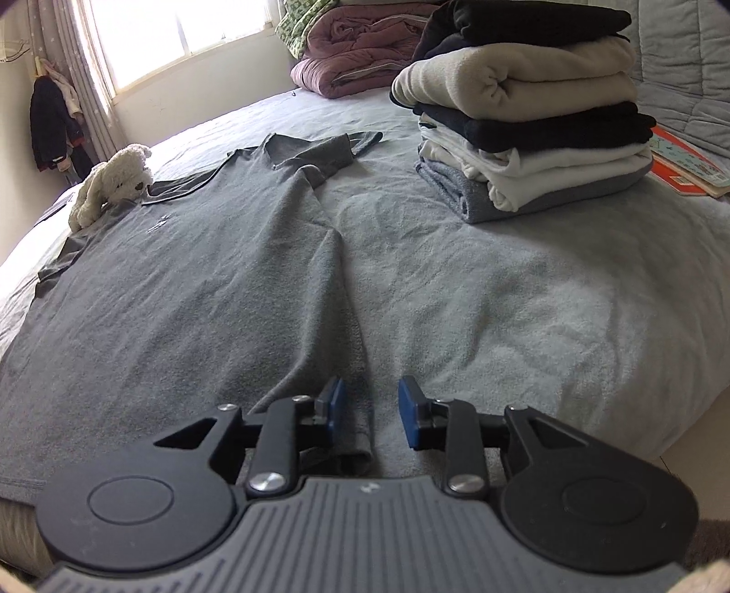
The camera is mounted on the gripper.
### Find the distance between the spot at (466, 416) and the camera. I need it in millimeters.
86 millimeters

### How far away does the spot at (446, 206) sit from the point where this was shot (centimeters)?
27.7 centimeters

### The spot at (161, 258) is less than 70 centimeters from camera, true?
Yes

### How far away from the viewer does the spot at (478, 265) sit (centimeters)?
20.0 centimeters

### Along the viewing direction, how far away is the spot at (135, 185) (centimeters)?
56.5 centimeters

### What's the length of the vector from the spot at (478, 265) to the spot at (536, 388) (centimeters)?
9.1 centimeters

